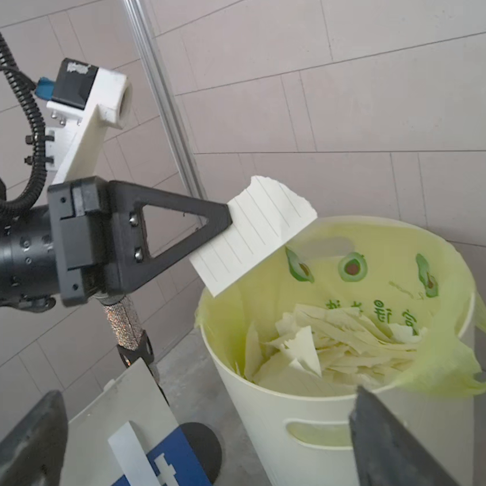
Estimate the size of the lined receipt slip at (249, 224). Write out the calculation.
True size ≈ 8.3 cm
Edges: (195, 268), (292, 191)
Size in pixels = √((292 - 195)² + (268 - 191)²) = 124 px
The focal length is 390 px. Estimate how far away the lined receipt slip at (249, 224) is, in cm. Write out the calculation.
Distance from the camera = focal length · true size / size in pixels = 390 · 8.3 / 124 = 26.1 cm
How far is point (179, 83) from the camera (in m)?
0.80
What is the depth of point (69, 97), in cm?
27.9
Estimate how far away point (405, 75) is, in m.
0.48
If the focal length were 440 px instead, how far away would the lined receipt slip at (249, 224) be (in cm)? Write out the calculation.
Distance from the camera = focal length · true size / size in pixels = 440 · 8.3 / 124 = 29.5 cm
